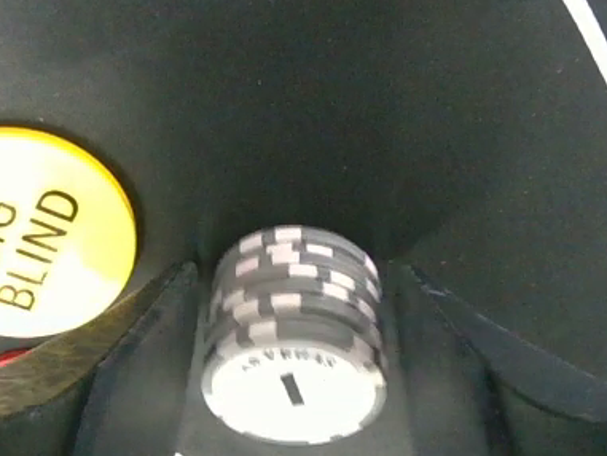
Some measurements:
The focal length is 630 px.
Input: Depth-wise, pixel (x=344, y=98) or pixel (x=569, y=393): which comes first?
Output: Pixel (x=569, y=393).
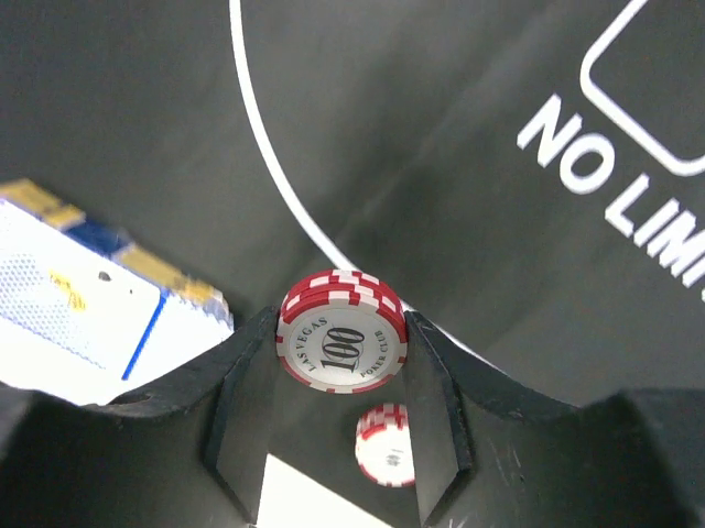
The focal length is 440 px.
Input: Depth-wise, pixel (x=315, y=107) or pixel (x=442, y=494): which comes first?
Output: Pixel (x=442, y=494).
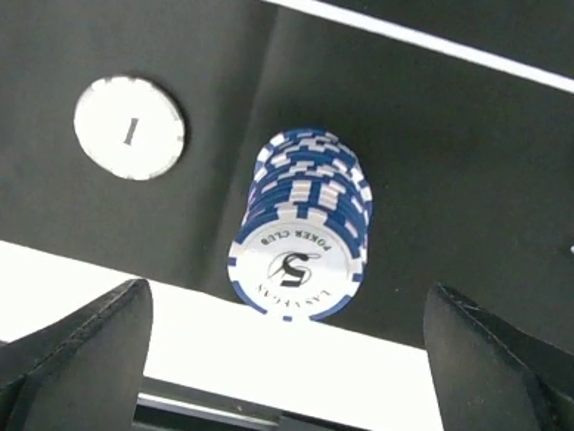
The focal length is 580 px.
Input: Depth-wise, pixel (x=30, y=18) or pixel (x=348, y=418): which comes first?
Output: Pixel (x=30, y=18).
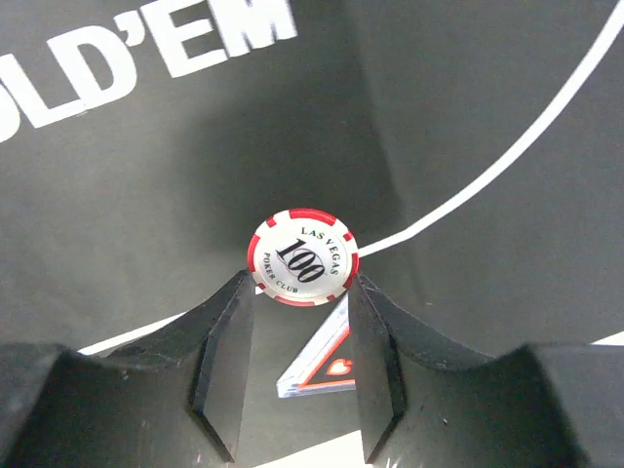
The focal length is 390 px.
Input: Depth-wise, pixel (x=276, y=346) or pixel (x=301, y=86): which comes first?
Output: Pixel (x=301, y=86).
